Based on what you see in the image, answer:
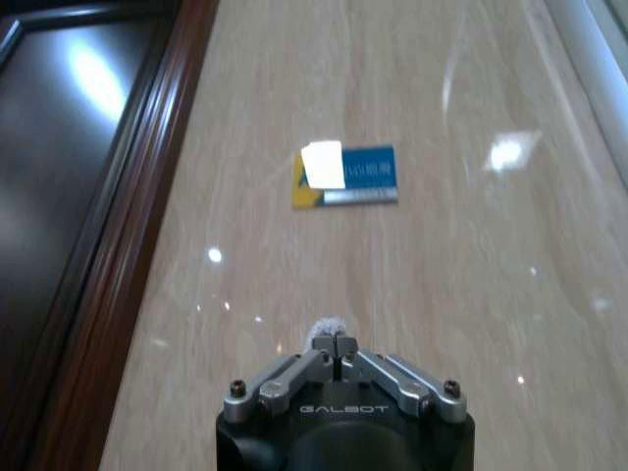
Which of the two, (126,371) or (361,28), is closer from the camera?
(126,371)

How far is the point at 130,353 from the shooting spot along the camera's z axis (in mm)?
302

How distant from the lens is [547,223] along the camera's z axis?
0.286 m

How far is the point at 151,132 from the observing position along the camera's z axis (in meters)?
0.408

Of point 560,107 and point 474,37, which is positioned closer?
point 560,107

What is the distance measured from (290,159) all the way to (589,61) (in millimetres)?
364

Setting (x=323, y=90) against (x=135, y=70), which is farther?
(x=135, y=70)

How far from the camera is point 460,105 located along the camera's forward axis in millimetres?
364

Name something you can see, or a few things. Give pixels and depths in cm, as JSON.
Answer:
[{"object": "blue wall sign", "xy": [349, 176], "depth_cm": 34.5}]

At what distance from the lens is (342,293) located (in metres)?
0.290

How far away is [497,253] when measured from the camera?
0.924 feet

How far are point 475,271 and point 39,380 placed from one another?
21.45 inches

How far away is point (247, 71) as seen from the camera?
0.457 m

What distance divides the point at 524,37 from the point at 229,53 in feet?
1.356

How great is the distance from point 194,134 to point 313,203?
196 millimetres

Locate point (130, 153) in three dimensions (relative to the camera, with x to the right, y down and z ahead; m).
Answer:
(-0.339, -0.119, 0.558)

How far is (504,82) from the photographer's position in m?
0.367

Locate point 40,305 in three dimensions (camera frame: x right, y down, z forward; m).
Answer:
(-0.415, 0.072, 0.458)
